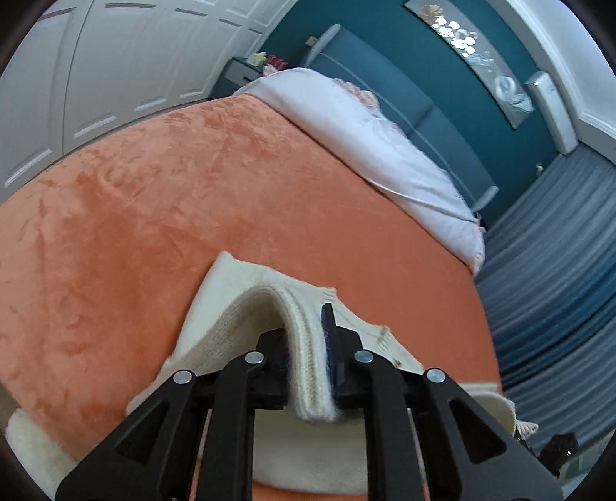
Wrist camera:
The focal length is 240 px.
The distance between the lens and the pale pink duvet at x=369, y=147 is 89.2 cm.
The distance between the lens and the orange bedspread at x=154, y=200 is 29.9 cm.
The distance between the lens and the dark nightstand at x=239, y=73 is 129.5 cm.
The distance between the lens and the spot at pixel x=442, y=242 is 123.1 cm.
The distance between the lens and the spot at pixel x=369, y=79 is 132.2 cm.
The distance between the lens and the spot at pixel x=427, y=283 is 78.2 cm.
